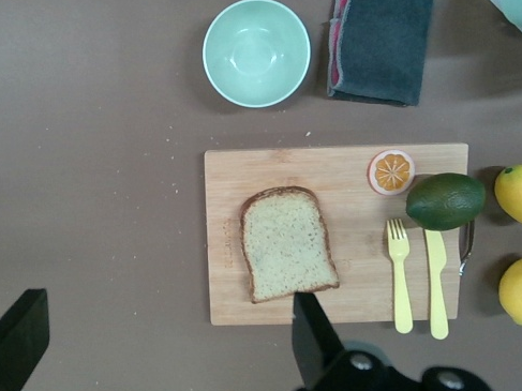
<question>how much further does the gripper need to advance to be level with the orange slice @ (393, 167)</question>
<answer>34.5 centimetres</answer>
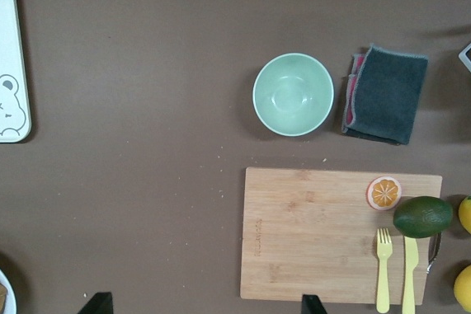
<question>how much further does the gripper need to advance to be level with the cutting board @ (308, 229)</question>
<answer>37.5 centimetres</answer>
